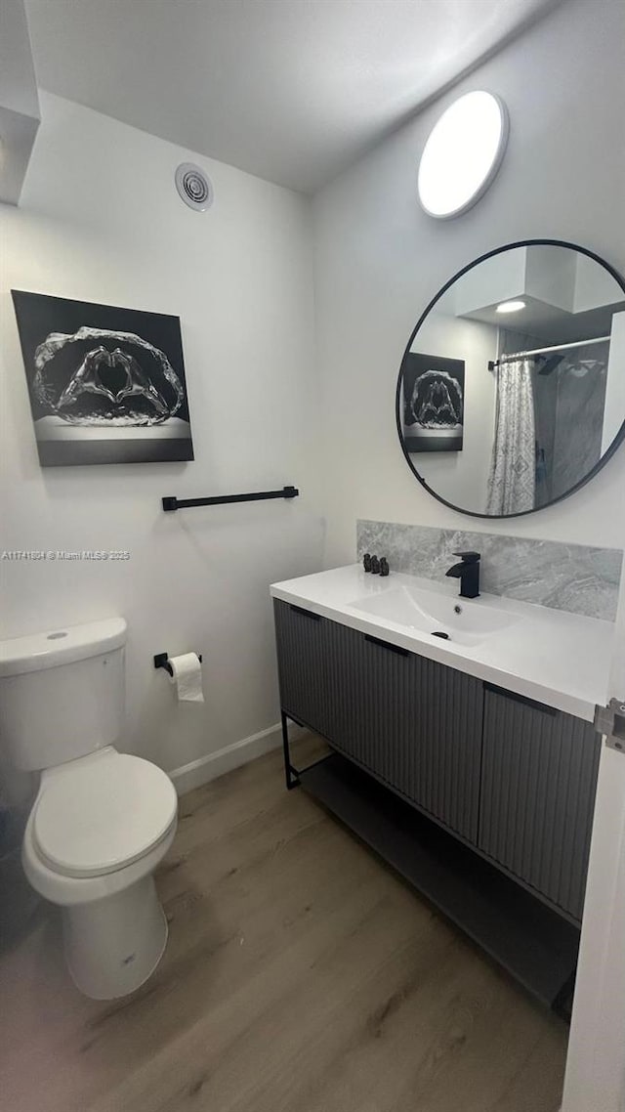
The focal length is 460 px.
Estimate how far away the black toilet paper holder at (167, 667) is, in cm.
184.4
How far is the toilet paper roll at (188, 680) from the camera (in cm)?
182.0
